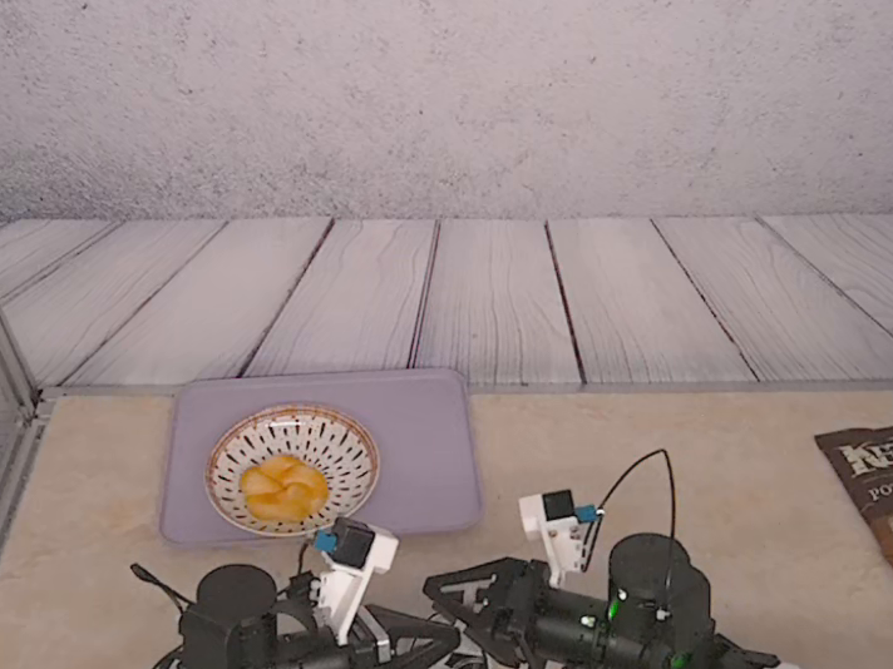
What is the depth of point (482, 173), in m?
1.03
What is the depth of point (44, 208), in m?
1.07
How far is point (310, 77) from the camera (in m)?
0.95
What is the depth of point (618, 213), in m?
1.07
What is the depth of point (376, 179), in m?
1.04
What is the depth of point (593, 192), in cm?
104.9
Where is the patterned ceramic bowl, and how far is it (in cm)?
(279, 469), 109.7 cm
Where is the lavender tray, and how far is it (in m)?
(344, 449), 1.152 m
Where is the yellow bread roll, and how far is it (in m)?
(279, 489), 1.082 m
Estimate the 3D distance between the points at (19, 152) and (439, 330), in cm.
51.7
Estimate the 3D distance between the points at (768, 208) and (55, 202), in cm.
80.0
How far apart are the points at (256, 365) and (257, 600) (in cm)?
63.2
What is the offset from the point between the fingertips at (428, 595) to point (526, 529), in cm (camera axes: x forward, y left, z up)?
-0.3, -8.1, 5.6
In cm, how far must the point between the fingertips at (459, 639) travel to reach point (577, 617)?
10.8
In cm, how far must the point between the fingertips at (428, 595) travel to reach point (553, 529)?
11.8
